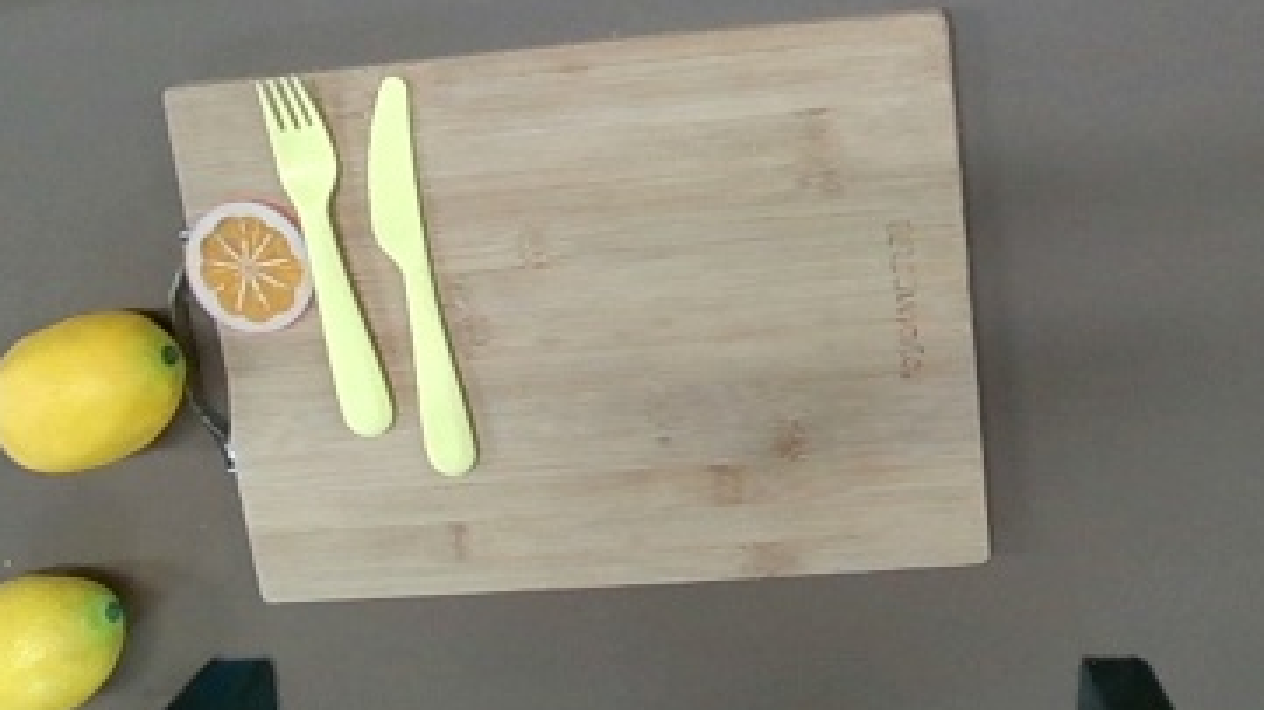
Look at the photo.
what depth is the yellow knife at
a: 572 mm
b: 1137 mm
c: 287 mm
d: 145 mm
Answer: a
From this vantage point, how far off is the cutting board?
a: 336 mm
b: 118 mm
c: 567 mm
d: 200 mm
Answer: c
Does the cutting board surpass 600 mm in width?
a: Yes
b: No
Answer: b
